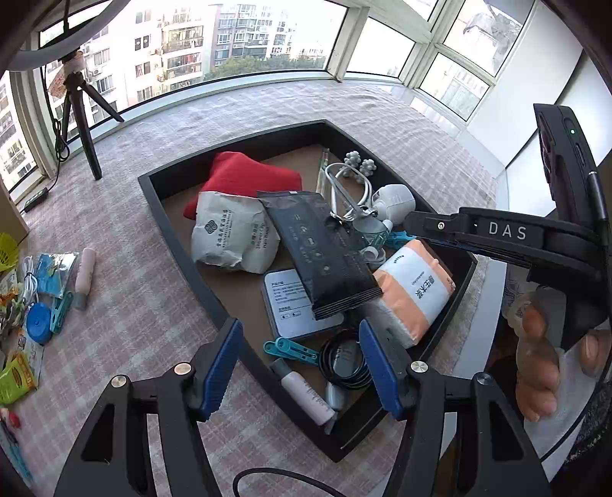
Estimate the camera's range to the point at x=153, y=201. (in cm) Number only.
20.3
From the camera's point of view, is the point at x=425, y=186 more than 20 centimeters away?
yes
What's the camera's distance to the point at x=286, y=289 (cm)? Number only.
21.5
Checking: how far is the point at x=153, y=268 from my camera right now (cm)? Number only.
21.8
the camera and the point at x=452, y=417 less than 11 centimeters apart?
no
